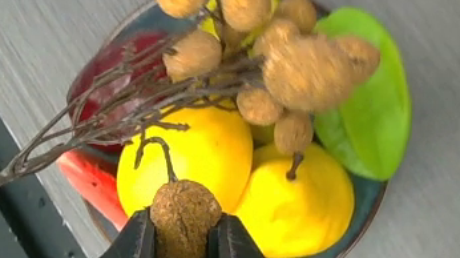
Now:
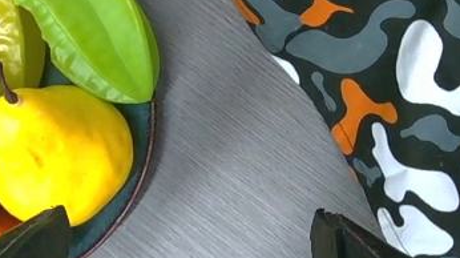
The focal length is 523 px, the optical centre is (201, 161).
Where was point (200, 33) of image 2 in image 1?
[441, 134]
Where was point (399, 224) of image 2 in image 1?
out of view
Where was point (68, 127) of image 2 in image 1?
[325, 195]
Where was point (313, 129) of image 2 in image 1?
out of view
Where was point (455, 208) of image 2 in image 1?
out of view
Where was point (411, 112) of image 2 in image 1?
out of view
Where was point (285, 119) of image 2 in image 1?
out of view
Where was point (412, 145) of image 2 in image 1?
out of view
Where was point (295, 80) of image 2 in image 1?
out of view
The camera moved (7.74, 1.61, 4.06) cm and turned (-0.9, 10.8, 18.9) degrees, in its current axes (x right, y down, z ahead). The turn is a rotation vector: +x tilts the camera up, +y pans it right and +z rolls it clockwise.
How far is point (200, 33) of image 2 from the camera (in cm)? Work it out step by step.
Match in image 1: (441, 134)
Lens distortion: small
With the camera's turn undone = (441, 134) rotated by (0.9, -10.8, -18.9) degrees = (311, 72)
Shift in x = 311 - 200 = 111 px
Pixels from centre = 311 - 201 = 110 px
Depth = (focal length * move right - pixels from centre * move ahead) / shift = (523 * 7.74 - 110 * 4.06) / 111 = (4048.02 - 446.6) / 111 = 3601.42 / 111 = 32.4 cm
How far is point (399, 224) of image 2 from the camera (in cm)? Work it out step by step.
Match in image 1: out of view, so can't triangulate
Depth ≈ 28.4 cm
